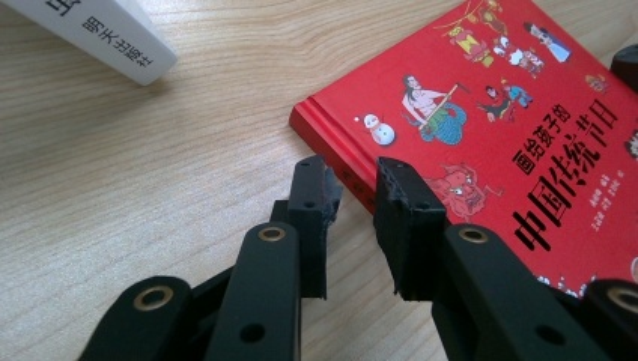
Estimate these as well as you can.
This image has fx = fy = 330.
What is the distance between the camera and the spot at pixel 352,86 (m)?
0.110 metres

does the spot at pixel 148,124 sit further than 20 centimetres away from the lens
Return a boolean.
False

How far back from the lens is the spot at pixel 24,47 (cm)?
10.5 centimetres

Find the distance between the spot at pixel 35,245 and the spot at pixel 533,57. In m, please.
0.219 metres

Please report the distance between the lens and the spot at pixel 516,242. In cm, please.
10.3 centimetres

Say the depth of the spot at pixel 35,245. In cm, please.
8.5 centimetres

